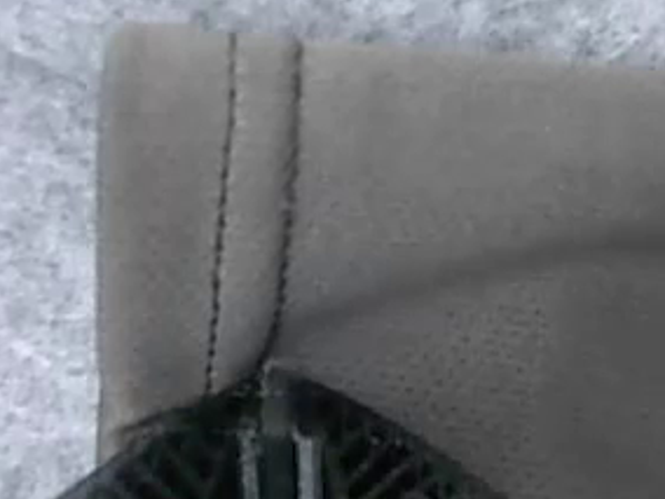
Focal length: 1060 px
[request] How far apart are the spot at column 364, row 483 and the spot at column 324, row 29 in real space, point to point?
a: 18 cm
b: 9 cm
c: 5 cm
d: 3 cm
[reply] c
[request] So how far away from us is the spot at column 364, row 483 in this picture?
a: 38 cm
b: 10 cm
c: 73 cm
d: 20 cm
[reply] b
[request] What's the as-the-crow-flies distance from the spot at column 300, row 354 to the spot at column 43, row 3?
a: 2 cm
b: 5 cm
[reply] b
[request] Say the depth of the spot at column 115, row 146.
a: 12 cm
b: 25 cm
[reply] a
